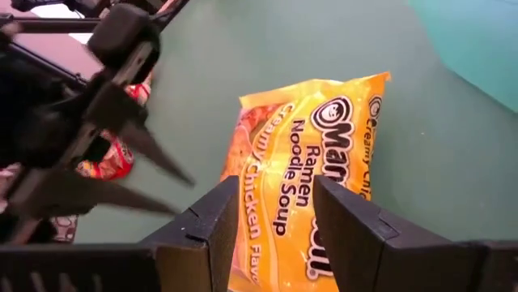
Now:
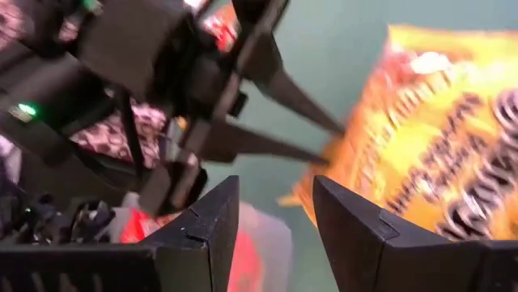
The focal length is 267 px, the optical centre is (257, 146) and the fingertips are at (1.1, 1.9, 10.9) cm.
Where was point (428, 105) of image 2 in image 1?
[274, 133]
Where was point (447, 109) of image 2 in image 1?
[287, 133]
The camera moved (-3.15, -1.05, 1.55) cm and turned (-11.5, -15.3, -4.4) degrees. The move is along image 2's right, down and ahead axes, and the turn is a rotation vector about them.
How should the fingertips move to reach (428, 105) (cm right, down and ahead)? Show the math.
Same point in image 1: (274, 133)
Lens distortion: small
With the camera's turn undone = (274, 133) rotated by (11.5, 15.3, 4.4) degrees = (354, 80)
Parallax in x = 354 - 428 = -74 px
Pixels from centre = 354 - 257 = 97 px
Depth = (focal length · move right - pixels from centre · move ahead) / parallax = (267 · (-3.15) - 97 · 1.55) / (-74) = (-841.05 - 150.35) / (-74) = -991.4 / (-74) = 13.4 cm
Right of the camera = (x - centre x) · depth / focal length = (428 - 257) · 13.4 / 267 = 8.6 cm
Down from the camera = (y - centre y) · depth / focal length = (105 - 146) · 13.4 / 267 = -2.1 cm
From the fingertips = (right, down, depth) - fingertips = (8.6, -2.1, 13.4) - (1.1, 1.9, 10.9) = (7.5, -4.0, 2.5) cm
Between the fingers? no
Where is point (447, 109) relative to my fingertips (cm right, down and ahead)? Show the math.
Same point in image 1: (287, 133)
Lens distortion: small
With the camera's turn undone = (287, 133) rotated by (11.5, 15.3, 4.4) degrees = (369, 80)
Parallax in x = 369 - 447 = -78 px
Pixels from centre = 369 - 257 = 112 px
Depth = (focal length · move right - pixels from centre · move ahead) / parallax = (267 · (-3.15) - 112 · 1.55) / (-78) = (-841.05 - 173.6) / (-78) = -1014.65 / (-78) = 13.0 cm
Right of the camera ≈ 9.4 cm
Down from the camera ≈ -1.8 cm
From the fingertips = (right, down, depth) - fingertips = (9.4, -1.8, 13.0) - (1.1, 1.9, 10.9) = (8.3, -3.7, 2.1) cm
Between the fingers? no
